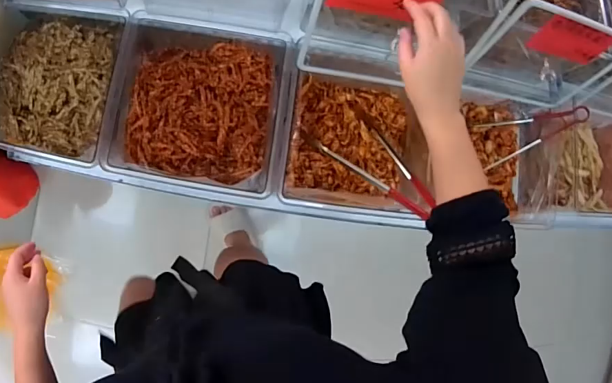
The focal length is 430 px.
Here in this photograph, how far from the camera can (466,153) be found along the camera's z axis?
43.0cm

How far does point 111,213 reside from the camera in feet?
5.054

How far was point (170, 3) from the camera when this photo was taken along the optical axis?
67.4cm

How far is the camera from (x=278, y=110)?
28.20 inches

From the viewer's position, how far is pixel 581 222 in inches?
33.01

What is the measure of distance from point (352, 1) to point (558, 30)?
0.342 m

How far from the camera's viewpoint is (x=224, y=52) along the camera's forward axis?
29.42 inches

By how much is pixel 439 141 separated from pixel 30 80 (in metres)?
0.688

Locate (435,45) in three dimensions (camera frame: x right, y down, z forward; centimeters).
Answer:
(14.1, -14.8, 41.7)

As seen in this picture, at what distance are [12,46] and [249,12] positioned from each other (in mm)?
484

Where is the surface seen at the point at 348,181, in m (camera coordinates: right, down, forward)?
(0.086, -0.018, 0.875)

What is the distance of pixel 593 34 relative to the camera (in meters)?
0.543

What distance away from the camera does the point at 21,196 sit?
87.8 cm

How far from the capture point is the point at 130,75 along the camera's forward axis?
0.728 meters

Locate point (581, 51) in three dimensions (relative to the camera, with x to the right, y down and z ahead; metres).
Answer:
(0.488, -0.210, 0.598)
